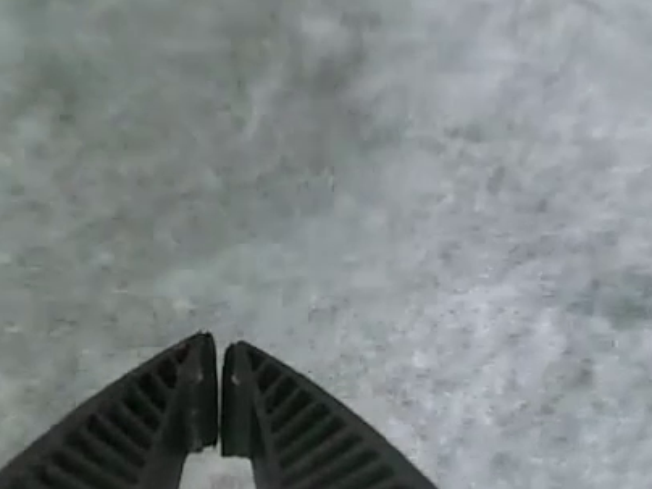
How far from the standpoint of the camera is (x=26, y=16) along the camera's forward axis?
139 millimetres

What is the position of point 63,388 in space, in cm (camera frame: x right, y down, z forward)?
(-5.4, 3.0, 14.7)

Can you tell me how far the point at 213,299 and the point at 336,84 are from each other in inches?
2.02

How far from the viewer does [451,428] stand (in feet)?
0.549

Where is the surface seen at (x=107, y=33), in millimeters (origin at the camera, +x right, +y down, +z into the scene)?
(-43, -42, 142)

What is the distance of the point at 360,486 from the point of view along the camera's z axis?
0.313 feet

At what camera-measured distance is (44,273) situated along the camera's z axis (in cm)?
14.4

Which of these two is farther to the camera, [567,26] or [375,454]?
[567,26]

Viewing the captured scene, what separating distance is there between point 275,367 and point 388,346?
1.81 inches

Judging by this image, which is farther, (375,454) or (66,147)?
(66,147)

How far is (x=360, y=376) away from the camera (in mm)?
160

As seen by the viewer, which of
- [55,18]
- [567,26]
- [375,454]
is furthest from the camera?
[567,26]

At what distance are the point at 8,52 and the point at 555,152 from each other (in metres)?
0.115

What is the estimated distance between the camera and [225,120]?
14.8 cm

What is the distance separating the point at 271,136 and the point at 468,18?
0.157 feet

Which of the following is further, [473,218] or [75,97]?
[473,218]

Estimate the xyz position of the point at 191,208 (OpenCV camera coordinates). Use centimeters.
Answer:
(-2.8, -0.7, 14.8)

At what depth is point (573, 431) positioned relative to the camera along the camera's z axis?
0.174 m

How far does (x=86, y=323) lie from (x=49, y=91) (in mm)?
48

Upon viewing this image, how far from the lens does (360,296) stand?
0.159 m

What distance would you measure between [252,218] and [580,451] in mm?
92

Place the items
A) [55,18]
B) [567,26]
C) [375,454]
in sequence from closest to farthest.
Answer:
[375,454] → [55,18] → [567,26]

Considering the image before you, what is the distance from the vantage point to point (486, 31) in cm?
15.7
